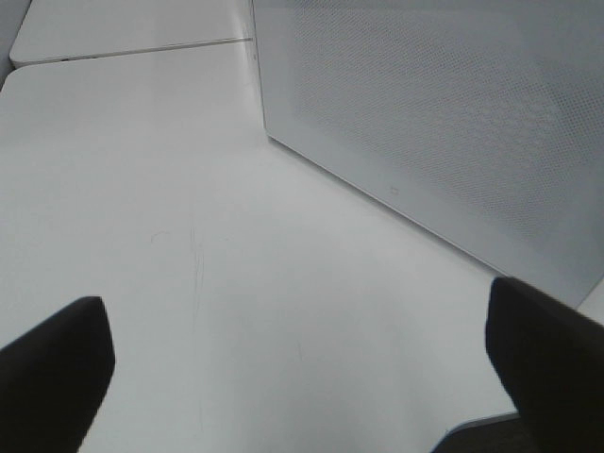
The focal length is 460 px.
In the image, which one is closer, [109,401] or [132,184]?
[109,401]

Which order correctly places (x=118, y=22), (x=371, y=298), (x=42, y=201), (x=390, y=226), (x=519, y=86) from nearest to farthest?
(x=519, y=86) → (x=371, y=298) → (x=390, y=226) → (x=42, y=201) → (x=118, y=22)

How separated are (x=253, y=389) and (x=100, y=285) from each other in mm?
173

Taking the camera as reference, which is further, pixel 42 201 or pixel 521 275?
pixel 42 201

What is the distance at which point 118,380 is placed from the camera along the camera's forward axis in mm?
366

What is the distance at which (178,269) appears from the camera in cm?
43.2

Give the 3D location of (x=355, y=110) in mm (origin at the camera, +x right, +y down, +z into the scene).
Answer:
(48, -83, 407)

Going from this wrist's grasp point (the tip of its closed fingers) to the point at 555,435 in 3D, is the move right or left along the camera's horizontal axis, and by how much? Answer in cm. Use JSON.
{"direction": "right", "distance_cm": 5.2}

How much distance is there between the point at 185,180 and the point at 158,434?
258mm

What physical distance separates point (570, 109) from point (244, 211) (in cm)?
30.3

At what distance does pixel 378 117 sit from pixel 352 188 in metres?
0.118

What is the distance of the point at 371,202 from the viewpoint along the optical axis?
0.480 m

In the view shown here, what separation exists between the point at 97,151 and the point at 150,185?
0.302 ft

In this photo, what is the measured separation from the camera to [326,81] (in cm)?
41.3

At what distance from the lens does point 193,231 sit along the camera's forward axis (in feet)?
1.513

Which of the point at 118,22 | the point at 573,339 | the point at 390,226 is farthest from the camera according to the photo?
the point at 118,22

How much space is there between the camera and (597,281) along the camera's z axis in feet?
1.066

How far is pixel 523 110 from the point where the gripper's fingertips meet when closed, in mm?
236

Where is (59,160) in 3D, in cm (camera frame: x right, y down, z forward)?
(-27.4, -5.1, 53.6)

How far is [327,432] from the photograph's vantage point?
336 millimetres

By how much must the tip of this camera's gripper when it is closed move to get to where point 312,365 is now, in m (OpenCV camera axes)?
(0.010, 0.094, 0.248)

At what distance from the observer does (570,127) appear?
0.273 meters

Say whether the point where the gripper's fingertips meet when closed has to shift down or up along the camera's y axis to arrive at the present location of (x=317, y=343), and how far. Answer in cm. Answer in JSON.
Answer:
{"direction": "down", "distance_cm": 8.0}

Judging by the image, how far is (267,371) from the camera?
367 millimetres

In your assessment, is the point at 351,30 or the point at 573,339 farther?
the point at 351,30

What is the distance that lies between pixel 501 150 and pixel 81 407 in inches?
11.61

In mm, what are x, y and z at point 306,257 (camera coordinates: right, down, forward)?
(6, 48, 438)
